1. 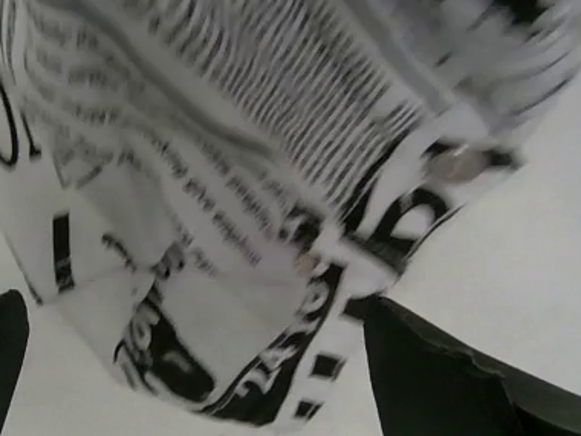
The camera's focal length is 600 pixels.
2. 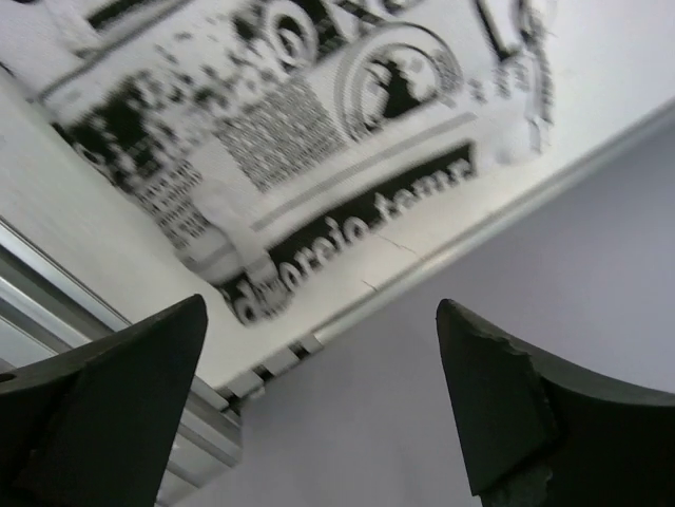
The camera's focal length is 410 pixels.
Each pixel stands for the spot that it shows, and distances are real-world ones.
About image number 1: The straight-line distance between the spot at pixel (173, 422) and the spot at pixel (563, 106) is 20 cm.
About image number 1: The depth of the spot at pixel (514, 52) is 20 cm.
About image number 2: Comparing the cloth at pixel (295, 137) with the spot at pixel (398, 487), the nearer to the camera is the cloth at pixel (295, 137).
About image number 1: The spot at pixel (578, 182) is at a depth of 22 cm.
